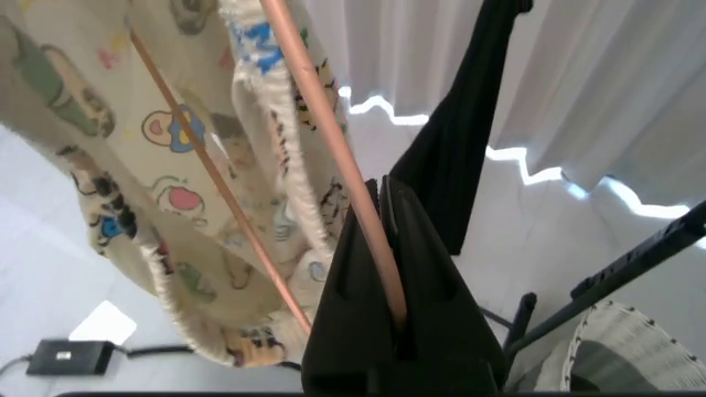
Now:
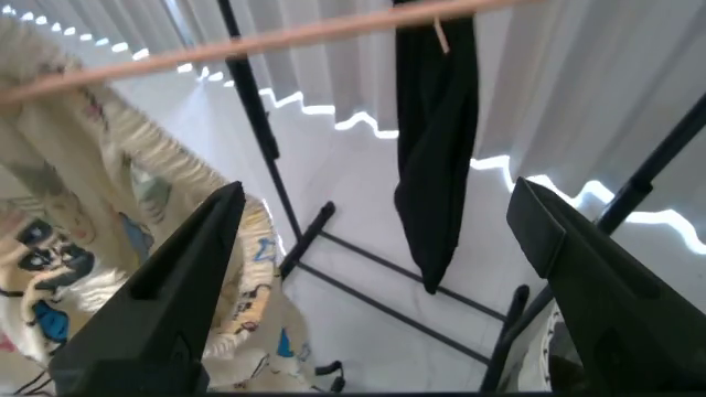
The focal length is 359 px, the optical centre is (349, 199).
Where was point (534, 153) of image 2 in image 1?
[553, 150]
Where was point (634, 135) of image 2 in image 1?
[660, 137]
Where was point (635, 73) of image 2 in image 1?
[673, 74]
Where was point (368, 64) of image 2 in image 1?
[388, 47]
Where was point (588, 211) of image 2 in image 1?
[603, 206]
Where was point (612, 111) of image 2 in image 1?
[641, 112]
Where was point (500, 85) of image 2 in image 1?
[525, 77]
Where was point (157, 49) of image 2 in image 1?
hidden
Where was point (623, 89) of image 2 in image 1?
[656, 90]
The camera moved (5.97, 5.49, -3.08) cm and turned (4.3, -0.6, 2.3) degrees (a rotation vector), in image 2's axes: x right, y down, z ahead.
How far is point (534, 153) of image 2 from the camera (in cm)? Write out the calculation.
Same point in image 1: (553, 150)
Lens distortion: small
With the camera's turn undone = (553, 150) rotated by (-4.3, 0.6, -2.3) degrees = (555, 169)
Disparity in x = 555 − 534 = 21 px
Pixels from centre = 555 − 349 = 206 px
Depth = (focal length × move right − pixels from centre × move ahead) / disparity = (359 × 5.97 − 206 × (-3.08)) / 21 = (2143.23 − (-634.48)) / 21 = 2777.71 / 21 = 132.3 cm
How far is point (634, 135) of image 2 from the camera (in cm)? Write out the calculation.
Same point in image 1: (660, 137)
Lens distortion: too large to triangulate
Depth by eye ≈ 111.4 cm
